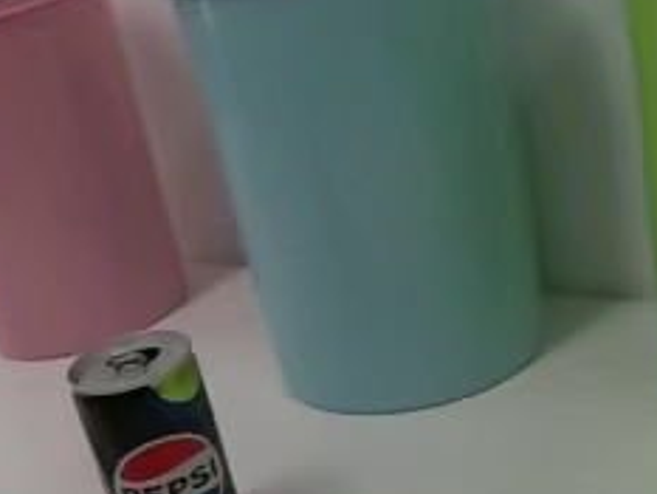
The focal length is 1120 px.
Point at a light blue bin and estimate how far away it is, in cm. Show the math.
Location: (370, 145)
Edge pixels: (235, 200), (520, 133)
Size in pixels = sqrt((520 - 235)^2 + (200 - 133)^2) = 293 px
Real size: about 14.3 cm
Distance = focal length * real size / size in pixels = 1120 * 14.3 / 293 = 54.7 cm
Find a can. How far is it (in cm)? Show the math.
Location: (150, 419)
Edge pixels: (106, 485), (221, 446)
Size in pixels = sqrt((221 - 106)^2 + (485 - 446)^2) = 121 px
Real size: about 4.9 cm
Distance = focal length * real size / size in pixels = 1120 * 4.9 / 121 = 45.4 cm
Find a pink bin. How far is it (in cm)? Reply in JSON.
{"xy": [32, 145], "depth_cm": 68.8}
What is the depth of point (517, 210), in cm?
55.0
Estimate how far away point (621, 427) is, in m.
0.500
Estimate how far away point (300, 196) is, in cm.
52.5
